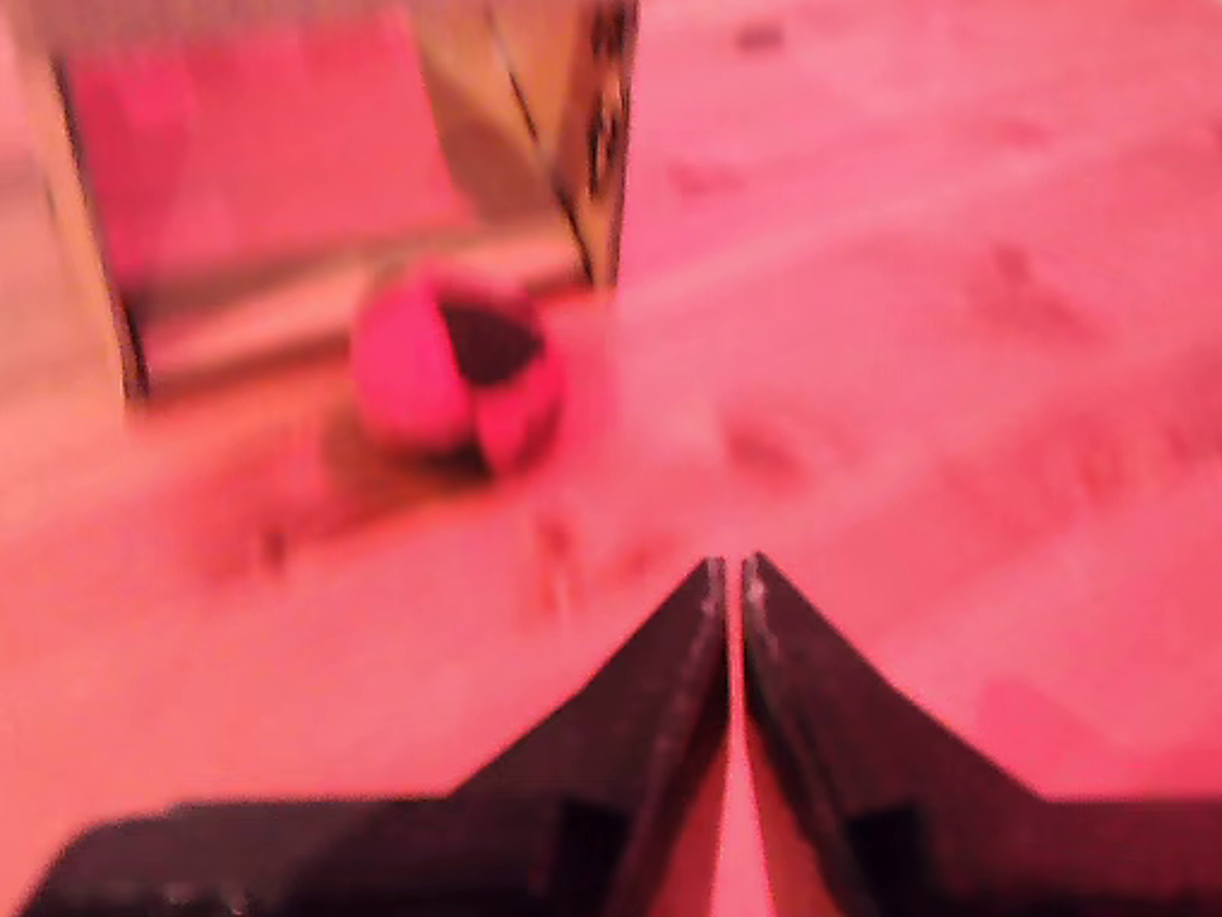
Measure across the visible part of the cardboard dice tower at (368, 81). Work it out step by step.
Real size ≈ 15.7 cm
Edge pixels: (25, 81), (627, 81)
Apparent size = 627 - 25 = 602 px
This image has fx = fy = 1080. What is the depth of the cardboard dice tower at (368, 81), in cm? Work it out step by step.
Depth = focal length × real size / apparent size = 1080 × 15.7 / 602 = 28.2 cm
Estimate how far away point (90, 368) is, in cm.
33.2
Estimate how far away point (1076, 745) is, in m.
0.268
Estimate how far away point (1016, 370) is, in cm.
38.0
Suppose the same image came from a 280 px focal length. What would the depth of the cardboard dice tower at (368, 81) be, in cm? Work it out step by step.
Depth = focal length × real size / apparent size = 280 × 15.7 / 602 = 7.3 cm
